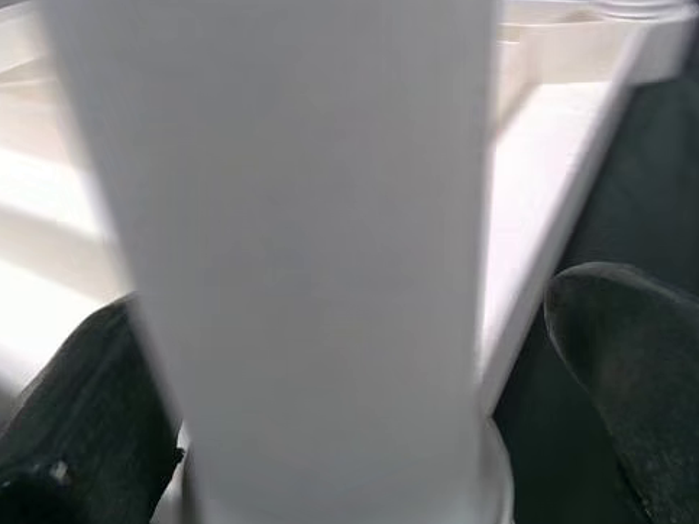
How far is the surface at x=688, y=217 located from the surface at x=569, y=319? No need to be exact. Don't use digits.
One hundred fifty-six millimetres
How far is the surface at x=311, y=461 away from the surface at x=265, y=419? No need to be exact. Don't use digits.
Seven millimetres
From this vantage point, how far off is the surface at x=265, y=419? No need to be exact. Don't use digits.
Sixty-two millimetres
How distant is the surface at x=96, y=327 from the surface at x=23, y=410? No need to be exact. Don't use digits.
Twelve millimetres
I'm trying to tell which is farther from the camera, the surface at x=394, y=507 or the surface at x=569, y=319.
The surface at x=569, y=319
